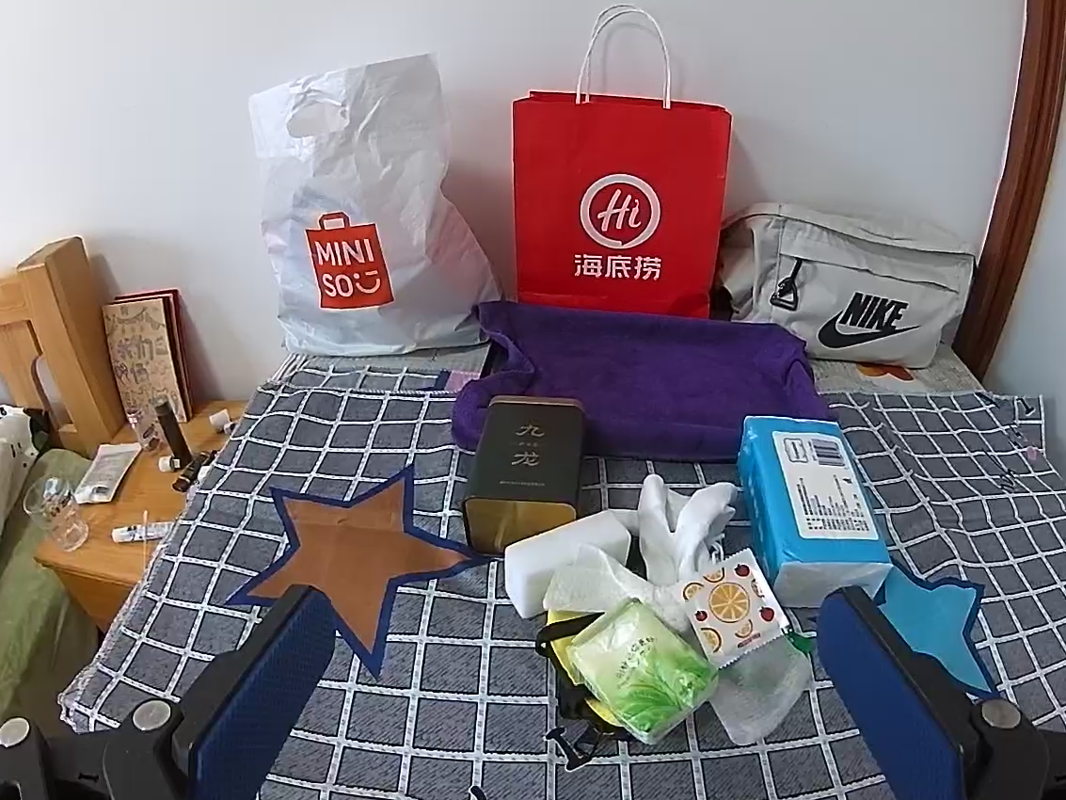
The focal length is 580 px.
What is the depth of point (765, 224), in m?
0.616
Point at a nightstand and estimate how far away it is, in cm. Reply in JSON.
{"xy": [98, 576], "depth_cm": 54.5}
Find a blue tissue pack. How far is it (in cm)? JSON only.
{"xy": [819, 542], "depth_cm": 36.6}
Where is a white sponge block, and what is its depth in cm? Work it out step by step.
Location: (532, 559)
Edges: (506, 590), (619, 520)
Size in pixels = sqrt((619 - 506)**2 + (590 - 520)**2) = 133 px
Physical size ~ 8.7 cm
Depth = focal length * physical size / size in pixels = 580 * 8.7 / 133 = 37.9 cm
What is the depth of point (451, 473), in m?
0.479
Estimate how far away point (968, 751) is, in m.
0.057
